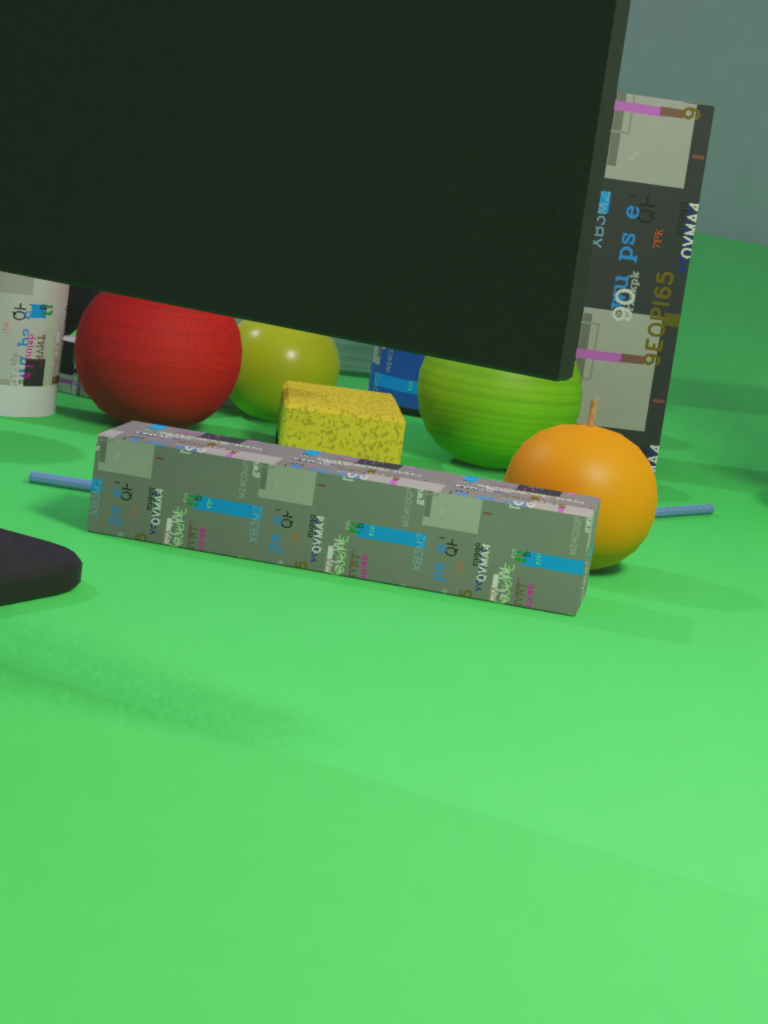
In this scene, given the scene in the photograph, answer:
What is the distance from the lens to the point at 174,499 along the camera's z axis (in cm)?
76.2

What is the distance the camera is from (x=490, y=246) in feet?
1.68

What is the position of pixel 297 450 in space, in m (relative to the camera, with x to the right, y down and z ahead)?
(-0.032, -0.023, 0.788)

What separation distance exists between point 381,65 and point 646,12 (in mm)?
5392

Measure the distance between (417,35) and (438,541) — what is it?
26.3 centimetres

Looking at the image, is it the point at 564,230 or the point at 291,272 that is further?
the point at 291,272

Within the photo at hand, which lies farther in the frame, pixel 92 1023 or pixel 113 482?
pixel 113 482

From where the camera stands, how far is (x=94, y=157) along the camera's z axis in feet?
1.87

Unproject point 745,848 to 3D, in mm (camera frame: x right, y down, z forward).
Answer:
(88, 82, 514)

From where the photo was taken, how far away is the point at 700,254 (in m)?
4.10

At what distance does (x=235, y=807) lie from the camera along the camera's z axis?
1.613 feet

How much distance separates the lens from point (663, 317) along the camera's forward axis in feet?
3.60

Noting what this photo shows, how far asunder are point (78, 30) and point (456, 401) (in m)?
0.47

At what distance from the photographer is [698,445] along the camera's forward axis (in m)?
1.25

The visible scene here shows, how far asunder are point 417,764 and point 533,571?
0.681ft

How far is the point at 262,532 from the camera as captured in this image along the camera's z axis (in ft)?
2.49

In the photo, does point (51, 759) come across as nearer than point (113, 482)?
Yes
